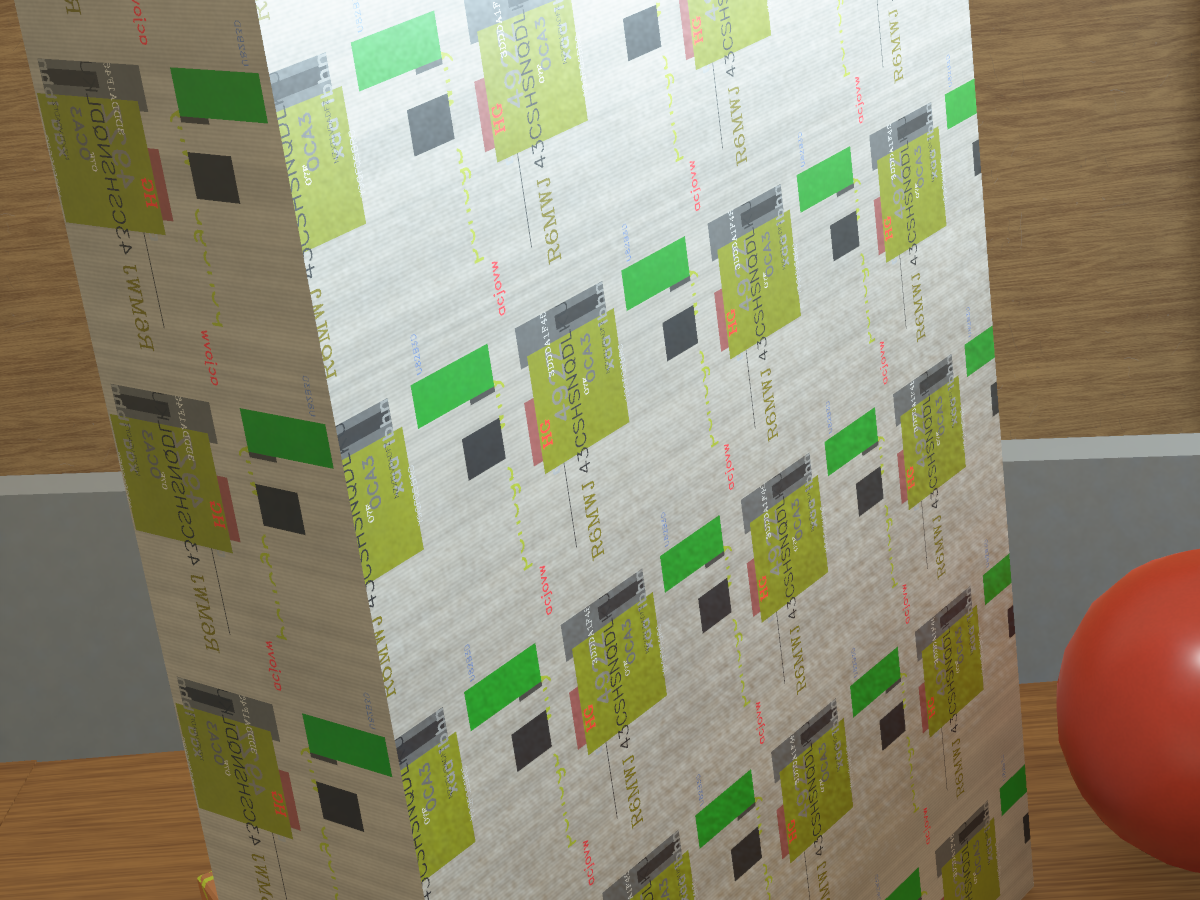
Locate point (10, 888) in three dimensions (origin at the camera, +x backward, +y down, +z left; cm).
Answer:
(-63.5, 11.5, 15.5)

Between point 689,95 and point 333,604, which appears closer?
point 333,604

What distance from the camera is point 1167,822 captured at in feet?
1.775

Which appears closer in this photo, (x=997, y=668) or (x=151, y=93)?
(x=151, y=93)

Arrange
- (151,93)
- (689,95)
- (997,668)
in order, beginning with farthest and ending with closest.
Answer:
(997,668), (689,95), (151,93)

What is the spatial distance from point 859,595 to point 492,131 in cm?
15.2

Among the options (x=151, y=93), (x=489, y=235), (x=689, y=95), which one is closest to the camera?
(x=151, y=93)

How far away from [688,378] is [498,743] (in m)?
0.076

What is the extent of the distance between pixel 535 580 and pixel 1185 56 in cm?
249.0

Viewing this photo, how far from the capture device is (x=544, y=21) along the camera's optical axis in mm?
388

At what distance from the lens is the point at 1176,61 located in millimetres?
2759

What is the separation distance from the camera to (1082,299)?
2.878 meters

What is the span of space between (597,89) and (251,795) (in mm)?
134

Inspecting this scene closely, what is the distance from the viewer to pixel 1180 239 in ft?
9.322

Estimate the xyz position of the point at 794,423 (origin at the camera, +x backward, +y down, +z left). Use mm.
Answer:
(-463, -5, -37)

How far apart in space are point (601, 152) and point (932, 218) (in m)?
0.111

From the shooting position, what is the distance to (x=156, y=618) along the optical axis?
412mm

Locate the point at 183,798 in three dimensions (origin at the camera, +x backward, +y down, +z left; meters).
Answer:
(-0.667, 0.096, 0.115)

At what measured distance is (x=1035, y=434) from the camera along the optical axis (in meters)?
2.949

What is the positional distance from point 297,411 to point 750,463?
0.371ft

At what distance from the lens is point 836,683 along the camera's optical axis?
0.488 metres

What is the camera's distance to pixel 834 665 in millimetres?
487
